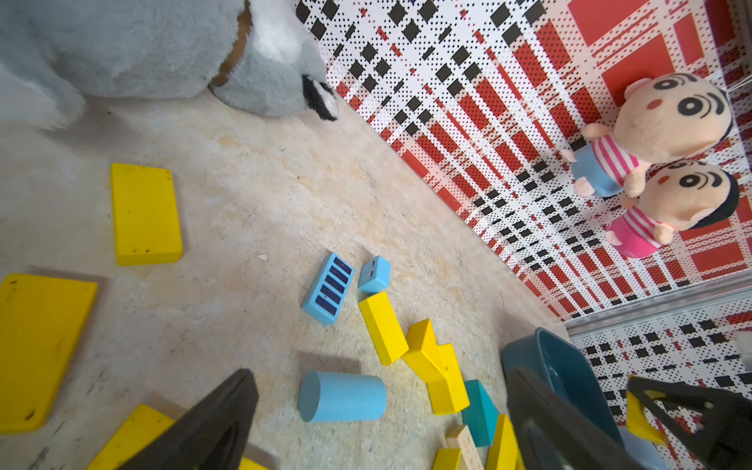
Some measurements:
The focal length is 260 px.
Prompt: Imagine showing someone this image flipped left-to-right; which object would they see farther right, the chunky yellow block @ [145, 208] or the light-blue block @ [322, 302]?
Response: the chunky yellow block

Prompt: Seen from the wrist camera, if the gripper carried a box over to the light-blue block @ [322, 302], which way would the gripper move, left or right?
Response: left

Prompt: If you index the photo as a matrix with rows counted from the top, does the light-blue cylinder @ [338, 397] sit in an earlier row than the chunky yellow block @ [145, 208]?
Response: no

Prompt: If a strip of tape covers one side edge of the picture far enough to hide the chunky yellow block @ [145, 208] but not the yellow brick @ [377, 310], which edge is it on: right or left?
Response: left

